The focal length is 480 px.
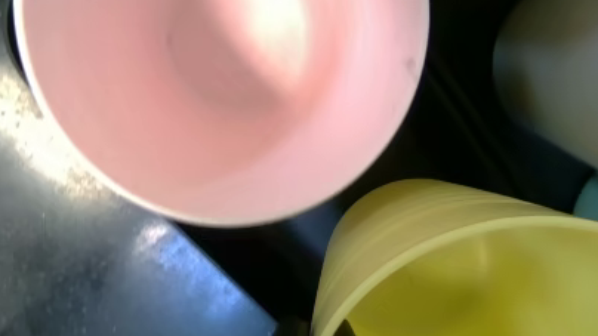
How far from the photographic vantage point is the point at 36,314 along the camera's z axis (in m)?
0.18

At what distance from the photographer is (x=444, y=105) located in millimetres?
185

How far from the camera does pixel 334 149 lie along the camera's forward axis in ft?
0.34

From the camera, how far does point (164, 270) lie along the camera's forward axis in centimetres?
18.7

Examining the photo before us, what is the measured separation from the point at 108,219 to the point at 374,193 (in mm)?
101

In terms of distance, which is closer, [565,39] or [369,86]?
[369,86]

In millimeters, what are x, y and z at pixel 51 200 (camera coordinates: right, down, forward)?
(-93, 12, 176)

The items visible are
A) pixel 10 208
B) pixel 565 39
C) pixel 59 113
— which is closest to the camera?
pixel 59 113

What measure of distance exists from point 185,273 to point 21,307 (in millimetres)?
65

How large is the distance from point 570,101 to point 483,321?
2.89 inches

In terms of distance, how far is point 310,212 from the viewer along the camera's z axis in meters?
0.19

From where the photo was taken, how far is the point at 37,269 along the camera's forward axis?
18.0 centimetres

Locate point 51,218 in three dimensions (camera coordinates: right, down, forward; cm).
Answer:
(-9.3, 1.9, 17.7)

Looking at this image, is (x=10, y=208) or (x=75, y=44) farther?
(x=10, y=208)

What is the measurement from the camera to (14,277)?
17.9 cm

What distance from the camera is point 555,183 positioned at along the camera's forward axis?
19.6 centimetres

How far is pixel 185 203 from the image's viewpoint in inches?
3.71

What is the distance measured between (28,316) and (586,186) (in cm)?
22.9

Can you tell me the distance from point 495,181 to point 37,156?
0.575 ft

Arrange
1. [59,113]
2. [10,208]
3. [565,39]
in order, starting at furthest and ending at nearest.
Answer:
1. [10,208]
2. [565,39]
3. [59,113]

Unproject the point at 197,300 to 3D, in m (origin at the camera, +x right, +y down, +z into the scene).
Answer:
(-0.041, 0.055, 0.192)

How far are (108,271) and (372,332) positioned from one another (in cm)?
10.4
